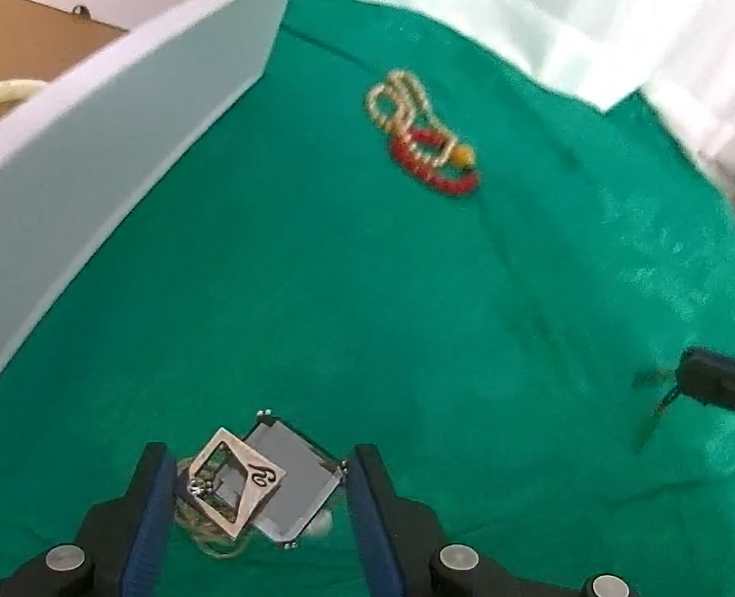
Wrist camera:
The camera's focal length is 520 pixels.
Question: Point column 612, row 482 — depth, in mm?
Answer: Its depth is about 274 mm.

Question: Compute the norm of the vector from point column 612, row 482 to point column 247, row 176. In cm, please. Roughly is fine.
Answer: Just about 28 cm.

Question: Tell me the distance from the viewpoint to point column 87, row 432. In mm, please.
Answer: It's about 171 mm away.

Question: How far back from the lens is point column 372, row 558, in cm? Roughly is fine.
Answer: Somewhere near 9 cm.

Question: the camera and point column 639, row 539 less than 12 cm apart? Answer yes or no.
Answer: No

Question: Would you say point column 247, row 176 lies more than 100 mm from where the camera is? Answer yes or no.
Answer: Yes

